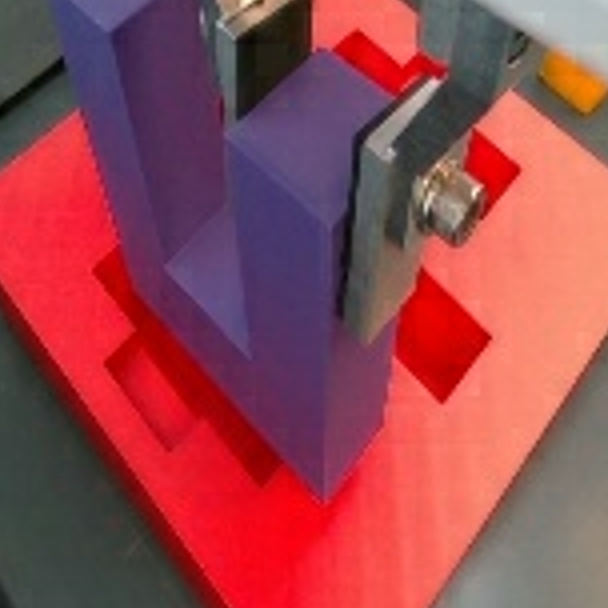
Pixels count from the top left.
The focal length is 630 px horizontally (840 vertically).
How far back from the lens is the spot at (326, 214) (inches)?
4.9 in

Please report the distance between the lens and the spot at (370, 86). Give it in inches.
5.6 in

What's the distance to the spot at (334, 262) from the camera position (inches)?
5.1 in

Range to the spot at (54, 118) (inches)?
14.8 in

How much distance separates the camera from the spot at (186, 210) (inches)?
7.9 in

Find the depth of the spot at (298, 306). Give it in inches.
5.8 in

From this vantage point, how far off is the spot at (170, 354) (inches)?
11.2 in

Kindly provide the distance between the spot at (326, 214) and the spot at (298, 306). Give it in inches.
1.1 in

